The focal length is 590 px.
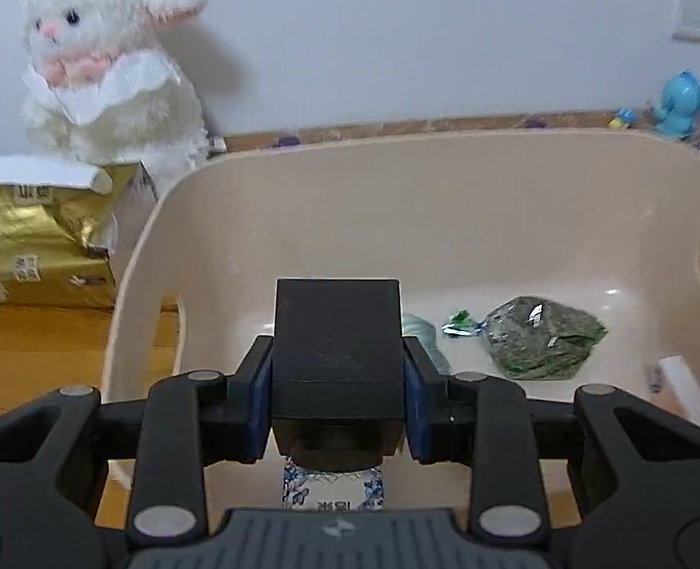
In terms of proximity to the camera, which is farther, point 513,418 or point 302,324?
point 302,324

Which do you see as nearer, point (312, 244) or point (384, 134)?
point (312, 244)

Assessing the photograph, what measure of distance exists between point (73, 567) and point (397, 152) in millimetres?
285

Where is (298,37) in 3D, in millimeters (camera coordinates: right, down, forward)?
(-49, -232, 522)

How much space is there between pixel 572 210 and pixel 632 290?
0.252 ft

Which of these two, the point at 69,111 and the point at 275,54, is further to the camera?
the point at 275,54

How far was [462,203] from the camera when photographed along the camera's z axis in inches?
13.28

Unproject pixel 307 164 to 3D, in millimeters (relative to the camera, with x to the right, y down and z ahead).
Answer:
(-23, -64, 312)

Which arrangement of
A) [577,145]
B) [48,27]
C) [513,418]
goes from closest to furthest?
[513,418] → [577,145] → [48,27]

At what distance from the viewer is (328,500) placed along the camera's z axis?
0.255 metres

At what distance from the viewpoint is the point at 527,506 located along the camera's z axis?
0.067m

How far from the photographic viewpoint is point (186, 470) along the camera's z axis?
7.5 cm

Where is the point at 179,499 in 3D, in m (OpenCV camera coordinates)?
(-0.021, 0.027, 0.068)

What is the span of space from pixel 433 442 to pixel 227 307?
262 millimetres

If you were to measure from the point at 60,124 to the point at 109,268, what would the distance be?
0.138 metres

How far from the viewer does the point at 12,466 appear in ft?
0.224

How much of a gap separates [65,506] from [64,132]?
427 mm

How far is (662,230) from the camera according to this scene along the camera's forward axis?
0.332 metres

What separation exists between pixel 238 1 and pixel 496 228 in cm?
32.7

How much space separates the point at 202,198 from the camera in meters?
0.303

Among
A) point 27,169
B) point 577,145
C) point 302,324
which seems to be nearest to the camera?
point 302,324

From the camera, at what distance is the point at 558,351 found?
32.3 centimetres

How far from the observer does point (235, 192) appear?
0.312 m
